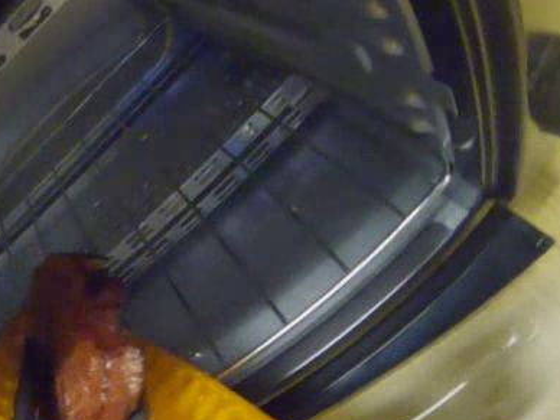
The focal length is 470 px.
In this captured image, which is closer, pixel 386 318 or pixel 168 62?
pixel 386 318

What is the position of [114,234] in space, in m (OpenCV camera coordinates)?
(-0.076, 0.014, 0.207)

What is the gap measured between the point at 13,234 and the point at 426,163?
21.8cm

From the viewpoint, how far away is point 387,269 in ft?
0.51

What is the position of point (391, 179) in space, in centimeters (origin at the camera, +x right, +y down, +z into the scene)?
(4.3, -1.1, 16.9)

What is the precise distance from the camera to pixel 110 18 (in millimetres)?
236

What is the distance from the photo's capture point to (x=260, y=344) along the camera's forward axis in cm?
15.5

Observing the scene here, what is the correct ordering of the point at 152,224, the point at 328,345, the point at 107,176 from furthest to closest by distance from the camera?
the point at 107,176, the point at 152,224, the point at 328,345

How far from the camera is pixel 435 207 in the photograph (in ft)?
0.52

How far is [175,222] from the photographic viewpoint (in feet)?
0.66

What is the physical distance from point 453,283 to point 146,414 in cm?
11.3

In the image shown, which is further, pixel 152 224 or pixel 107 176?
pixel 107 176

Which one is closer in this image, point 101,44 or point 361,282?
point 361,282

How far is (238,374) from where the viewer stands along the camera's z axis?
15.3cm

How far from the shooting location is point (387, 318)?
0.15 meters

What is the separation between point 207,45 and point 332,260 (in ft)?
0.54

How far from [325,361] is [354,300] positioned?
2.5 cm

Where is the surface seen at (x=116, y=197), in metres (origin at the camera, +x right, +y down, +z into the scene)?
(-0.081, -0.007, 0.221)

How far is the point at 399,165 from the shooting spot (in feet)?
0.56

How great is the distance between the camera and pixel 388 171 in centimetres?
17.1

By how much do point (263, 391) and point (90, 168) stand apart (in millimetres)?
171

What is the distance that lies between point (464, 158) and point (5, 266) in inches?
9.14

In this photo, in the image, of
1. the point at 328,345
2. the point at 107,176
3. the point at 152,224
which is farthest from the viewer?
the point at 107,176
